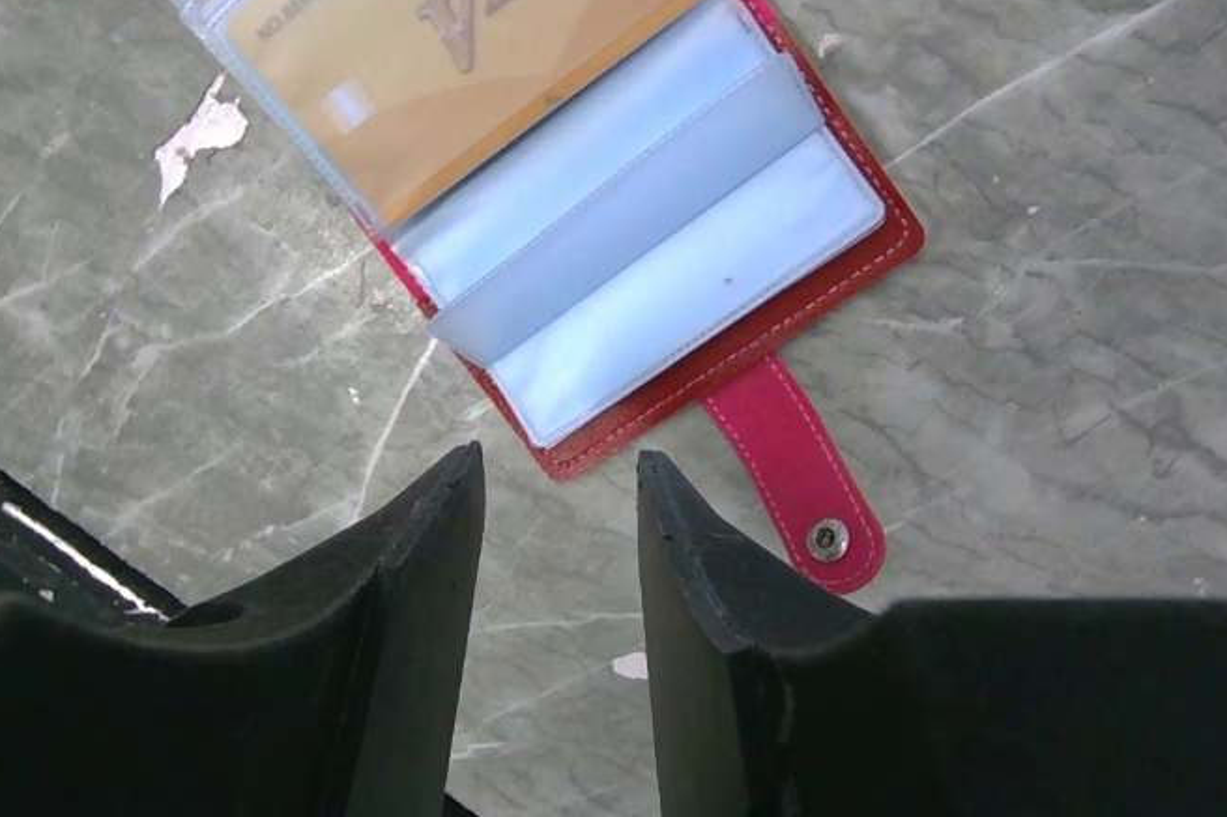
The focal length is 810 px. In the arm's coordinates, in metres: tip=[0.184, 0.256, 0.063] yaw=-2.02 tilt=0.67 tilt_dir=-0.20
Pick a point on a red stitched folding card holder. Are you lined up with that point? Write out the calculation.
Red stitched folding card holder: at (541, 86)
Spot straight below the gripper: (599, 404)
Error right in the picture ≈ -0.011 m
Error up in the picture ≈ 0.071 m
Picture right, in the arm's axes = (cos(yaw), sin(yaw)) = (cos(-2.02), sin(-2.02)) = (-0.434, -0.901)
Picture up, in the arm's axes = (-sin(yaw), cos(yaw)) = (0.901, -0.434)
Move = error right * picture right + error up * picture up = -0.011 * (-0.434, -0.901) + 0.071 * (0.901, -0.434) = (0.069, -0.021) m
Target = tip + move = (0.184, 0.256) + (0.069, -0.021) = (0.253, 0.235) m
Length of the move = sqrt(0.069^2 + (-0.021)^2) = 0.072 m
Lined up (within 0.02 m)? 0.072 >= 0.02, so no
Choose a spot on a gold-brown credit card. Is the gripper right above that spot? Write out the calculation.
Gold-brown credit card: at (425, 30)
Spot straight below the gripper: (599, 404)
Error right in the picture ≈ -0.034 m
Error up in the picture ≈ 0.082 m
Picture right, in the arm's axes = (cos(yaw), sin(yaw)) = (cos(-2.02), sin(-2.02)) = (-0.434, -0.901)
Picture up, in the arm's axes = (-sin(yaw), cos(yaw)) = (0.901, -0.434)
Move = error right * picture right + error up * picture up = -0.034 * (-0.434, -0.901) + 0.082 * (0.901, -0.434) = (0.089, -0.005) m
Target = tip + move = (0.184, 0.256) + (0.089, -0.005) = (0.273, 0.251) m
Length of the move = sqrt(0.089^2 + (-0.005)^2) = 0.089 m
Lined up (within 0.02 m)? 0.089 >= 0.02, so no
